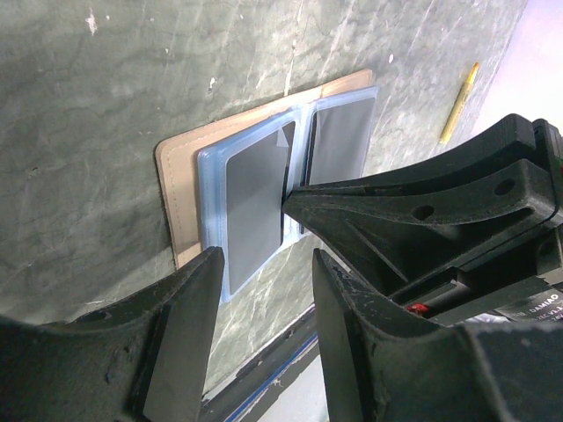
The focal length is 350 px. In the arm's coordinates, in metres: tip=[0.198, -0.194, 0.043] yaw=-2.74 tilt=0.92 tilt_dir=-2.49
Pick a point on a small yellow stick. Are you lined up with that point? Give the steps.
Small yellow stick: pixel (466, 88)
Going straight down, the gripper lands at: (233, 228)
Offset right in the picture ≈ 0.413 m
Offset up in the picture ≈ -0.042 m (measured parallel to the ground, though from here the point appears above the landing spot)
Picture right, in the arm's axes = (cos(yaw), sin(yaw)) = (cos(-2.74), sin(-2.74)) = (-0.920, -0.391)
Picture up, in the arm's axes = (-sin(yaw), cos(yaw)) = (0.391, -0.920)
Move = offset right × picture right + offset up × picture up = 0.413 × (-0.920, -0.391) + (-0.042) × (0.391, -0.920) = (-0.396, -0.123) m
Goal = tip + move = (0.198, -0.194) + (-0.396, -0.123) = (-0.198, -0.317) m
Distance to move = √((-0.396)² + (-0.123)²) = 0.415 m
Lined up (within 0.02 m)? 0.415 ≥ 0.02, so no
